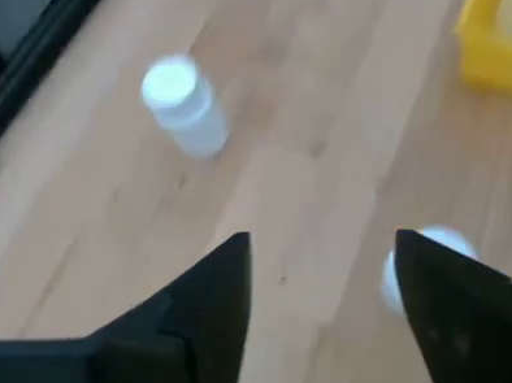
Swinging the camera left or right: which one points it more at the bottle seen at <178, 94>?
left
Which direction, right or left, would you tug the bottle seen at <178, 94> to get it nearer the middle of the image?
right
